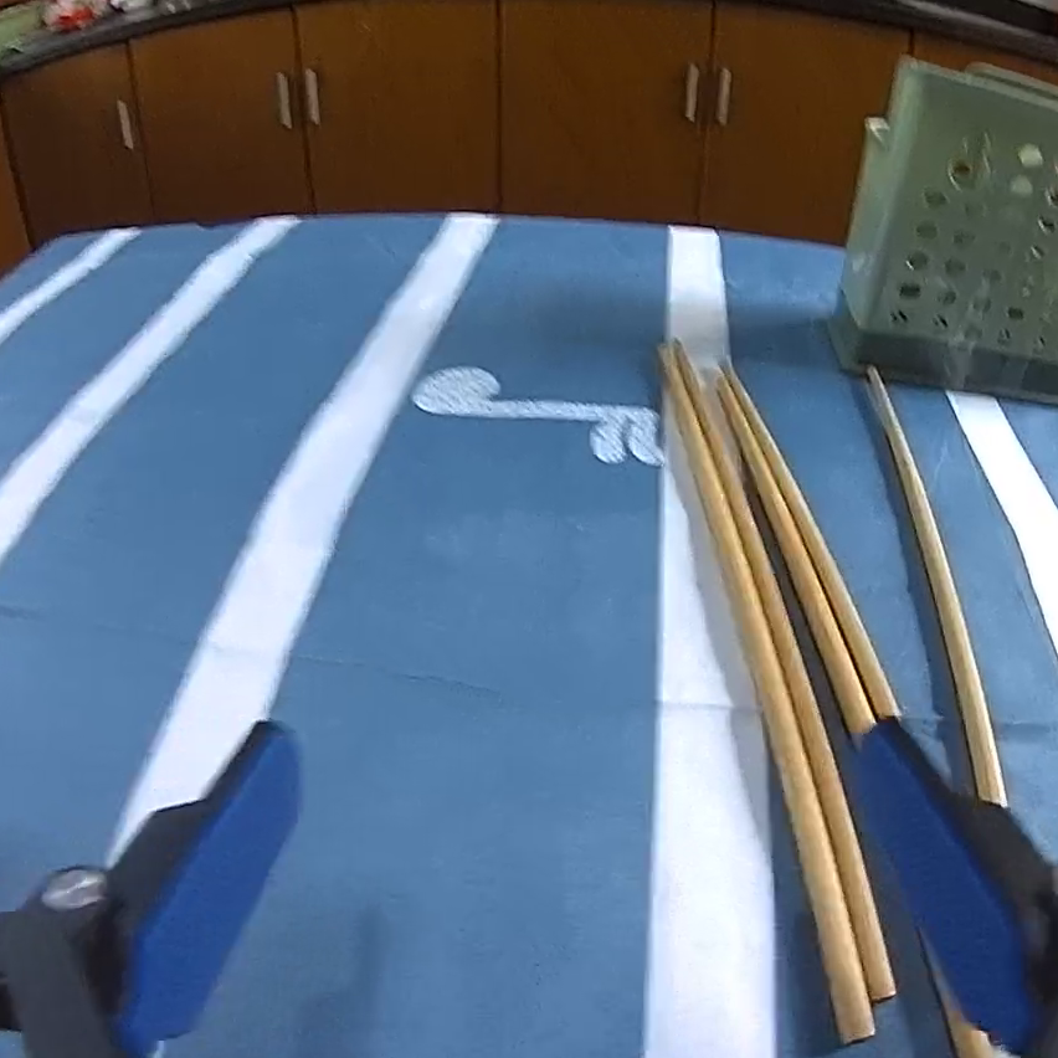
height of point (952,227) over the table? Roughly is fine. approximately 0.08 meters
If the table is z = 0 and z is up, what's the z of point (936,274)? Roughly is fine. approximately 0.05 meters
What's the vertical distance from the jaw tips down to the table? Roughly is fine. approximately 0.05 meters
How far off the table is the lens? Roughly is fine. approximately 0.17 meters
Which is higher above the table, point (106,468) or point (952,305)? point (952,305)
